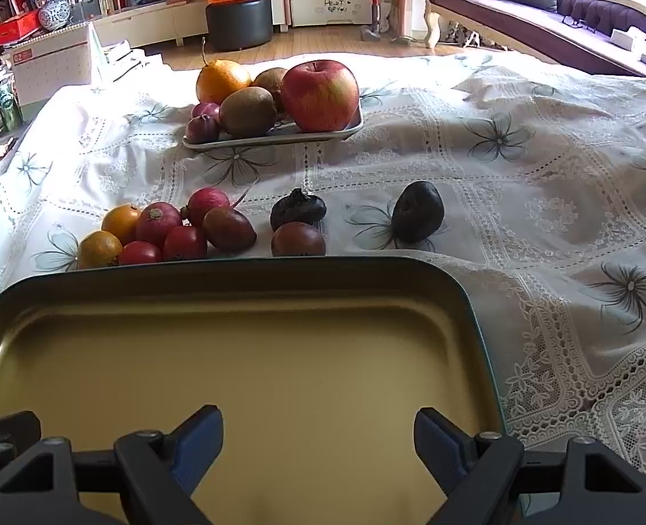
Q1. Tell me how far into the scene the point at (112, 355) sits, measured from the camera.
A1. 243 mm

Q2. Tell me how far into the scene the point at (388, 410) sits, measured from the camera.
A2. 211 mm

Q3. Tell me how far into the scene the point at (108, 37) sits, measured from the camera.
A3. 2449 mm

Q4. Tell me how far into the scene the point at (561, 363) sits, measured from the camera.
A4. 203 mm

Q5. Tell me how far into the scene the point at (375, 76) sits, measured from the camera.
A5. 565 mm

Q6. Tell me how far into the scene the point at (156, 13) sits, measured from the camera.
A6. 2387 mm

